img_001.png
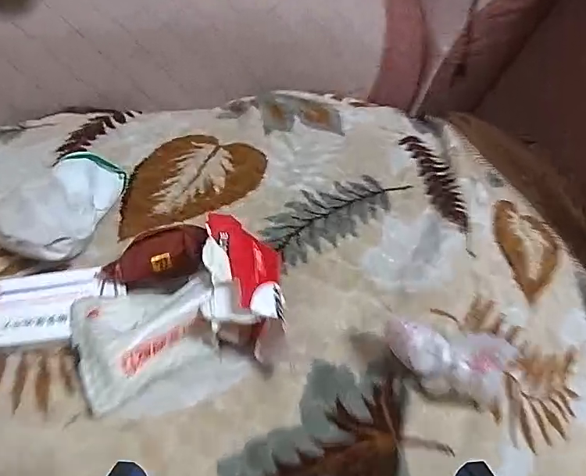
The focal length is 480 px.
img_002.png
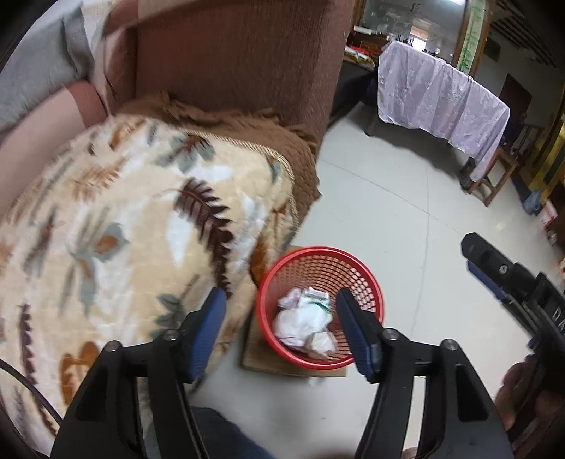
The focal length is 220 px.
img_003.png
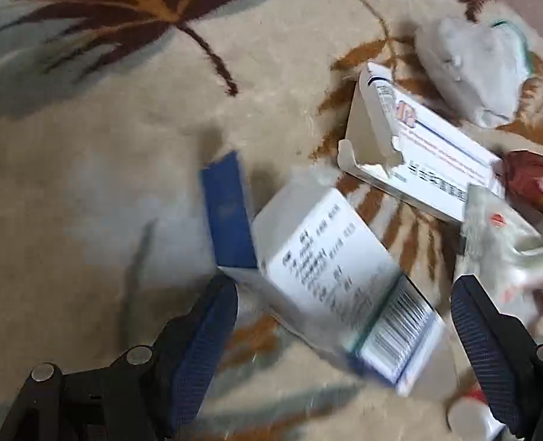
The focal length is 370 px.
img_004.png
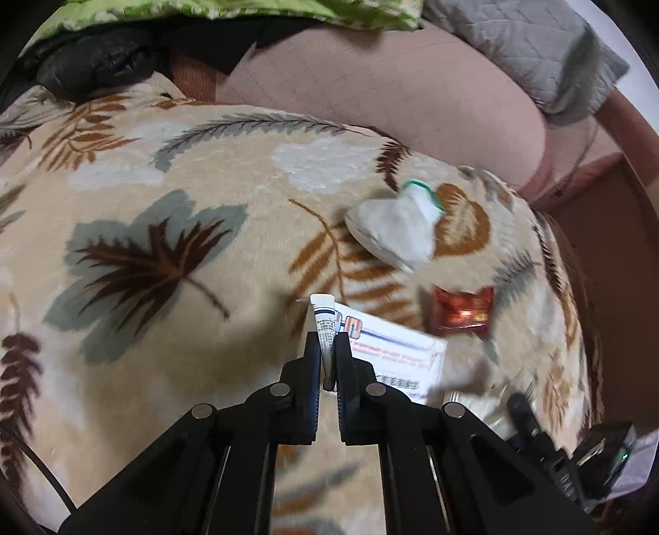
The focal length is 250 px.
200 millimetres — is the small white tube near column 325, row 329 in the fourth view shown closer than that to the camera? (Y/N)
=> Y
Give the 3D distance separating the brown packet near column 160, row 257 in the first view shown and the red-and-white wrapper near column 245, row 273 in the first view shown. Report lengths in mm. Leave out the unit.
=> 59
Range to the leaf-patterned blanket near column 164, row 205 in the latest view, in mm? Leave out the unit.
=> 164
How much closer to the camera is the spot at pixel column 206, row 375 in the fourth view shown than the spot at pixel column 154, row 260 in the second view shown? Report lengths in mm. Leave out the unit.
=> 97
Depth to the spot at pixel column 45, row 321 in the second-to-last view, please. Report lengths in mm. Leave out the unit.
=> 102
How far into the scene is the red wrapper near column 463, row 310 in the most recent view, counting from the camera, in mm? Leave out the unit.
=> 193
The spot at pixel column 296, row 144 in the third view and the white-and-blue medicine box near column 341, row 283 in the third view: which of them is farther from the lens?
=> spot at pixel column 296, row 144 in the third view
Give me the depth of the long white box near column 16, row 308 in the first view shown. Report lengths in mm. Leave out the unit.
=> 255
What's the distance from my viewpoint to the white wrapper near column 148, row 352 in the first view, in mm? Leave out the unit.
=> 249
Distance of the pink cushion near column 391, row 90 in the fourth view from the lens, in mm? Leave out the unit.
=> 272
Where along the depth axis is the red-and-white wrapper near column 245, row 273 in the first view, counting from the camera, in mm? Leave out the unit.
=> 269
